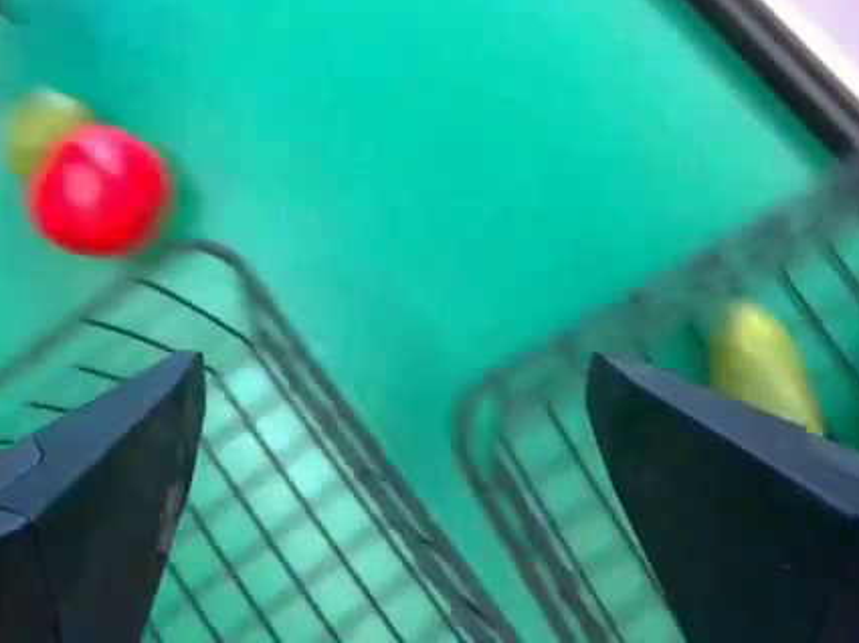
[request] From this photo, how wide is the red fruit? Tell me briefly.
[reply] The physical width of the red fruit comes out to 63 mm.
